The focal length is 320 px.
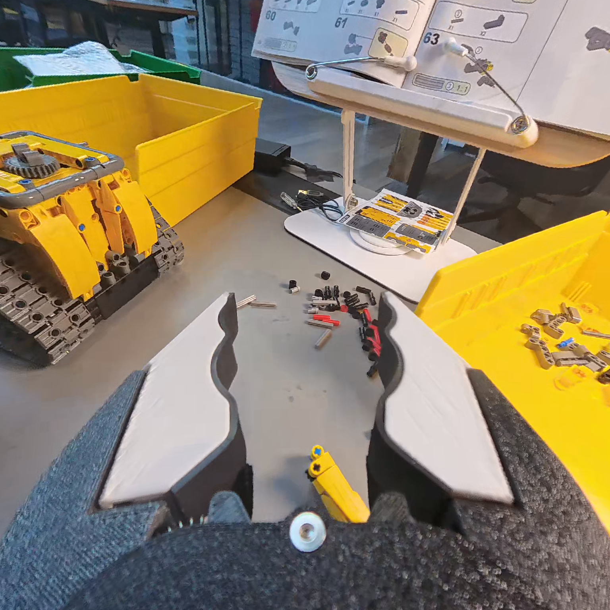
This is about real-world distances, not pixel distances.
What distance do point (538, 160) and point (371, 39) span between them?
17.1 centimetres

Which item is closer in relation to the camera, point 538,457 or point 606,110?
point 538,457

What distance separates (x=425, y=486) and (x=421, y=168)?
7.004 feet

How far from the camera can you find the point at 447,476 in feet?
0.200

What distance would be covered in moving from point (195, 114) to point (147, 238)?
369mm

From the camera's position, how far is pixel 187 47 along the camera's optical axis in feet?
16.357

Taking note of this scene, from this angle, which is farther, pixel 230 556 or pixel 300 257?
pixel 300 257

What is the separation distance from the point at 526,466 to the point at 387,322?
69 mm

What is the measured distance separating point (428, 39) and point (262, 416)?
1.082ft

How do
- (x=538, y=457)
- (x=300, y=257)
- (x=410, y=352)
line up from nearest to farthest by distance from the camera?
1. (x=538, y=457)
2. (x=410, y=352)
3. (x=300, y=257)

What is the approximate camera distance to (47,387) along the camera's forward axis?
0.224m

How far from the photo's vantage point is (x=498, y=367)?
0.272 meters

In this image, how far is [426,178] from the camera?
2693 millimetres

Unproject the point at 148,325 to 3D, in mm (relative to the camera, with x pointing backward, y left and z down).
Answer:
(-277, 133, 19)

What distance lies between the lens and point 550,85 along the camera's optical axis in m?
0.242

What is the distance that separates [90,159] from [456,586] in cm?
29.1

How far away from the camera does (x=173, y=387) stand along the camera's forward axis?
0.274ft

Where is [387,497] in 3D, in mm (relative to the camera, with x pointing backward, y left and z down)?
(-57, -15, 36)

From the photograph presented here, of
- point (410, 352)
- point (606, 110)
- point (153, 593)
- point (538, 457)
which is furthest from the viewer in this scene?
point (606, 110)

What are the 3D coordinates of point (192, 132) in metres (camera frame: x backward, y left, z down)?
(-0.367, 0.123, -0.186)

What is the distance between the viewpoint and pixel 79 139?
1.514 feet

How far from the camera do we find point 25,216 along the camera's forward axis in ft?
0.639
